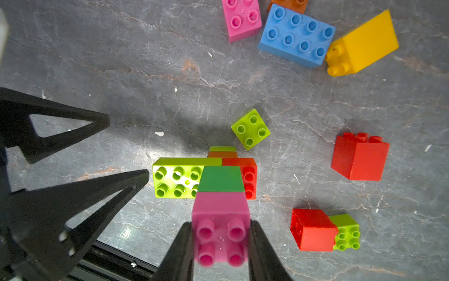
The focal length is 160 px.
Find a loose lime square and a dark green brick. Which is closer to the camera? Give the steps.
Loose lime square: pixel (250, 129), depth ~ 16.9 cm
Dark green brick: pixel (221, 178), depth ~ 11.7 cm
Comparison: 11.7 < 16.9
Answer: dark green brick
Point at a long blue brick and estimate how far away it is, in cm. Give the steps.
Location: (296, 36)
Edges: (265, 25), (327, 48)
Apparent span = sqrt((327 - 265)**2 + (48 - 25)**2) = 66 px
True span ~ 6.3 cm
Depth = focal length * true span / apparent span = 160 * 6.3 / 66 = 15.3 cm
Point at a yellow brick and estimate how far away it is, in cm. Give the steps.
Location: (362, 44)
Edges: (352, 31), (371, 64)
Apparent span = sqrt((371 - 352)**2 + (64 - 31)**2) = 38 px
True span ~ 3.2 cm
Depth = focal length * true span / apparent span = 160 * 3.2 / 38 = 13.5 cm
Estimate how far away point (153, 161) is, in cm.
20.3
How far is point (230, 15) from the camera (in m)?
0.15
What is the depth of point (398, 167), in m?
0.19
